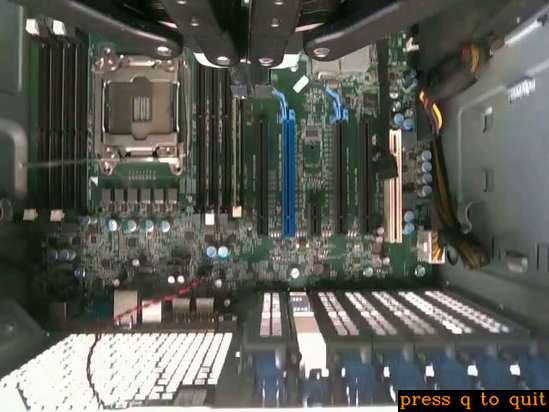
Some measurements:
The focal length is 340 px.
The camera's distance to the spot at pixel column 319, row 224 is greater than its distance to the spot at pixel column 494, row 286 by 5.6 cm.
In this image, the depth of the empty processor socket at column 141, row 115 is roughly 26.6 cm.
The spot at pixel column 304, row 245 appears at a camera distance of 26.6 cm.
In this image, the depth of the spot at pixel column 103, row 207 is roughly 26.8 cm.
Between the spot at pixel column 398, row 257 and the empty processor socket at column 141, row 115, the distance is 23.3 cm.
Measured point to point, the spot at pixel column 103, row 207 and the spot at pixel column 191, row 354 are 14.1 cm apart.
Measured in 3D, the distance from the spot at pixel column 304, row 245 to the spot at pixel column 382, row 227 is 6.1 cm.
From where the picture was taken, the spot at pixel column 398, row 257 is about 27.0 cm away.
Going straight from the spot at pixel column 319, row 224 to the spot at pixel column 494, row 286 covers 12.0 cm.
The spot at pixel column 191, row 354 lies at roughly 19.8 cm from the camera.
